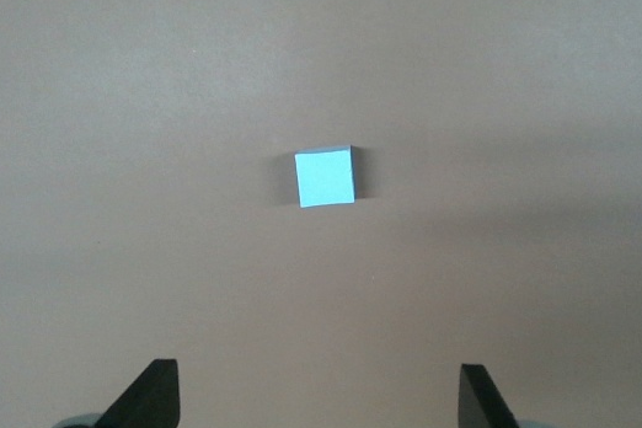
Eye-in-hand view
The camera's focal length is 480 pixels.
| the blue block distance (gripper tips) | 37.2cm |
